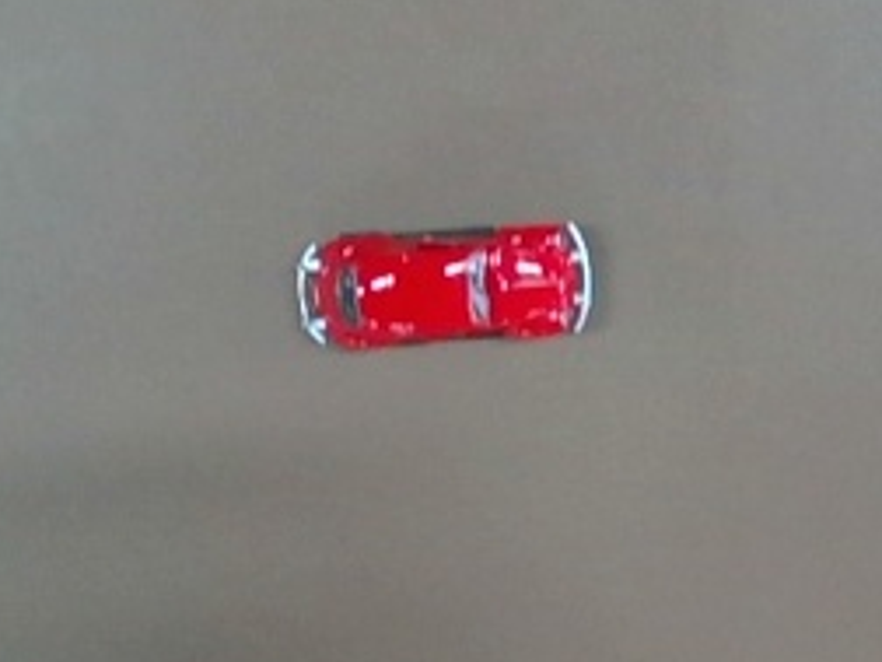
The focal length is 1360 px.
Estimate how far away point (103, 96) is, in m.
0.549
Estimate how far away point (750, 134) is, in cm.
54.4
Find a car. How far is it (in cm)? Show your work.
Position in the image: (477, 281)
Edges: (298, 294), (588, 279)
Apparent size = sqrt((588 - 298)**2 + (294 - 279)**2) = 290 px
Physical size ~ 11.9 cm
Depth = focal length * physical size / apparent size = 1360 * 11.9 / 290 = 55.8 cm
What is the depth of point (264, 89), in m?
0.547
